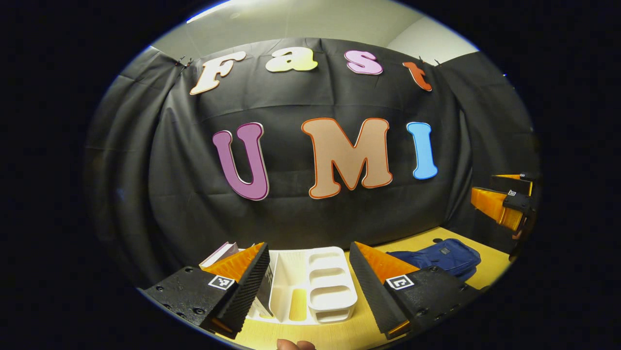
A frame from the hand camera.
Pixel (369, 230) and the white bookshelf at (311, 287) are 414 millimeters apart.
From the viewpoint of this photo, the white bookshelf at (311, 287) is 257 millimeters away.
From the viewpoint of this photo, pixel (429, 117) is 547 millimeters away.
